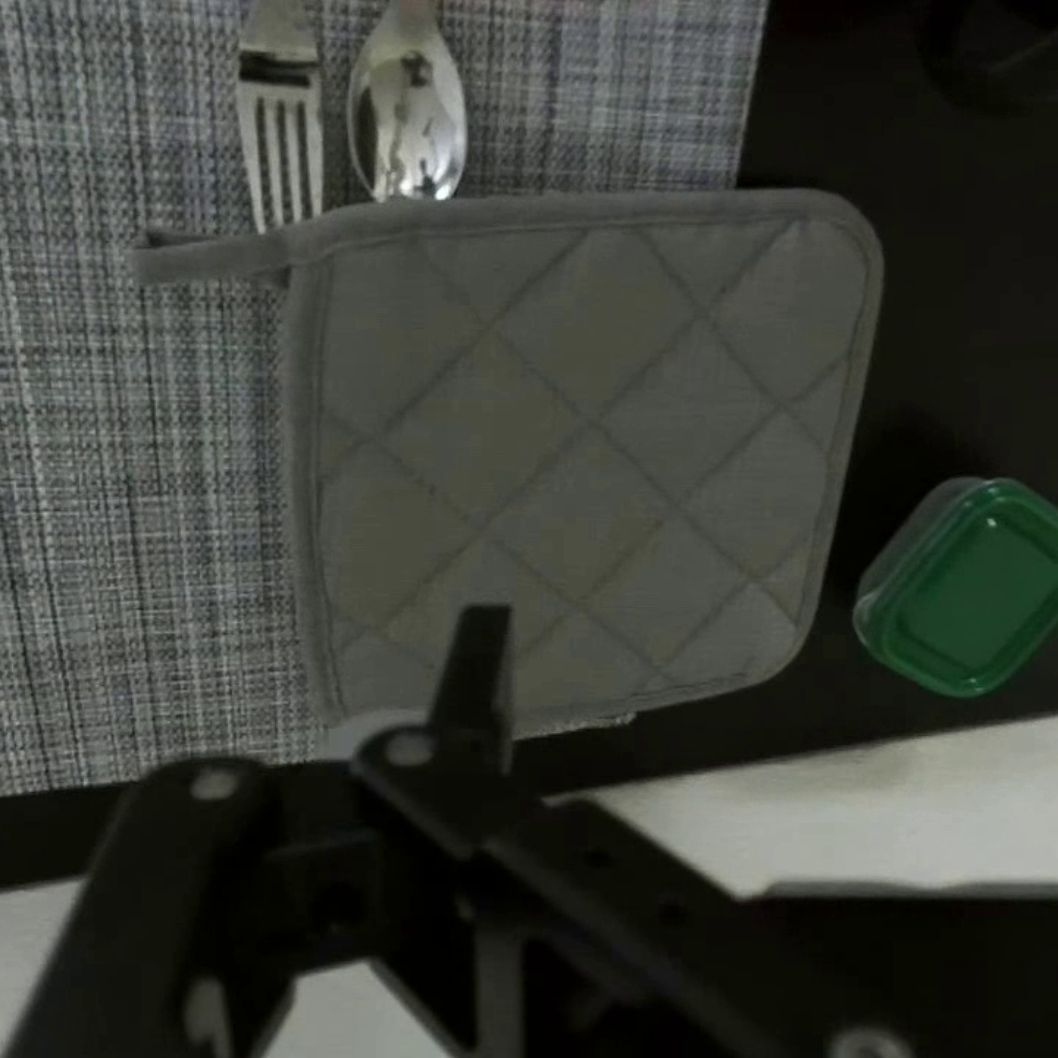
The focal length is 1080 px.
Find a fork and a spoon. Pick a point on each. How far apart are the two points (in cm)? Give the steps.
Fork: pixel (287, 140), depth ~ 29.5 cm
Spoon: pixel (410, 118), depth ~ 29.5 cm
Offset in the image plane ~ 3.4 cm
Depth offset = 29.5 - 29.5 = 0.0 cm
Straight-line distance = sqrt(offset in the image plane**2 + depth offset**2) = sqrt(3.4**2 + 0.0**2) = 3.4 cm
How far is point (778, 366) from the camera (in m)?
0.380
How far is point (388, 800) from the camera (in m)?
0.107
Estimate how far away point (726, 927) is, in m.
0.081
